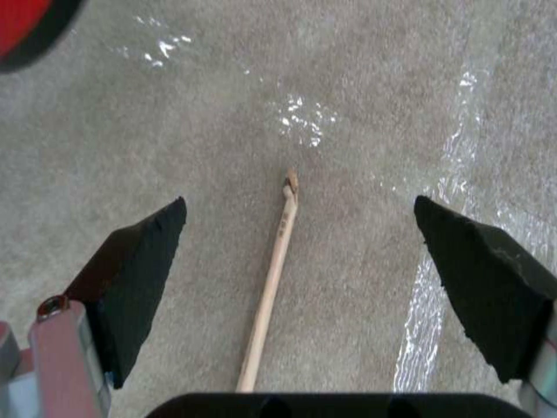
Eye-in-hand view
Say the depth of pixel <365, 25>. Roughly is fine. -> It's about 11 inches away.
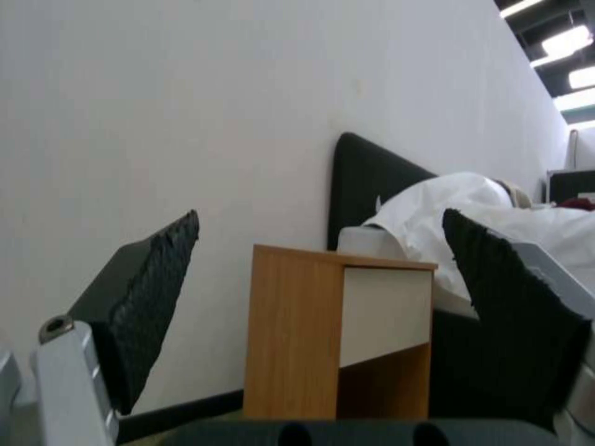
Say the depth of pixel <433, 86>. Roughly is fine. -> It's about 65 inches away.
